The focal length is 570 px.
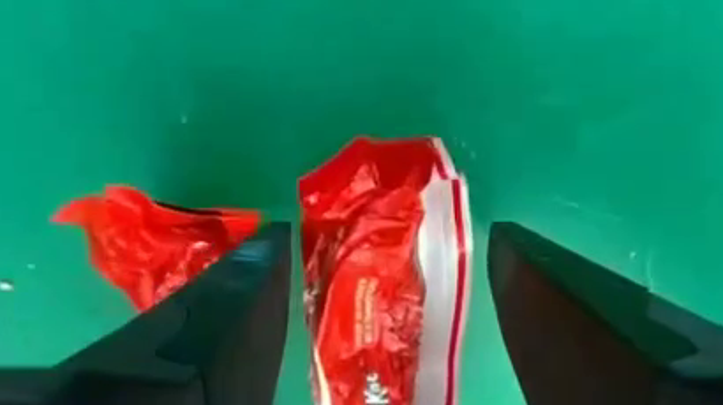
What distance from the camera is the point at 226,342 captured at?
0.208 ft

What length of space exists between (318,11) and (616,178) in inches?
2.82

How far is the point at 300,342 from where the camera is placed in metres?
0.139

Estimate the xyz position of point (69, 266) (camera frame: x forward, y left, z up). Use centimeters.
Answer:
(13.6, 7.0, -1.5)

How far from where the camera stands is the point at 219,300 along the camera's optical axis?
72mm

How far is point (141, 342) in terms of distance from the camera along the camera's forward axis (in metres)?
0.062

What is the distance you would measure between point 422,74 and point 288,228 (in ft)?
0.138

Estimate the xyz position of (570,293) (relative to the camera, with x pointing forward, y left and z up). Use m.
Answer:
(0.077, -0.028, -0.012)

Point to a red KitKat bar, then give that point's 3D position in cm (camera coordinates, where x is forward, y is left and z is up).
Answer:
(380,289), at (10.0, -0.3, -1.5)

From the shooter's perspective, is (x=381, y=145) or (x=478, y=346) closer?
(x=381, y=145)

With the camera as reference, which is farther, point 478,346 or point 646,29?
point 478,346

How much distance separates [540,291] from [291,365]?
76 millimetres

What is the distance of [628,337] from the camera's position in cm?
6.6

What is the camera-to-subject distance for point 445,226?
0.329ft

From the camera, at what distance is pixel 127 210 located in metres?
0.108

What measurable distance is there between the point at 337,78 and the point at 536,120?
42 mm

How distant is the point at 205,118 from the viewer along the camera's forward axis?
12.0 cm
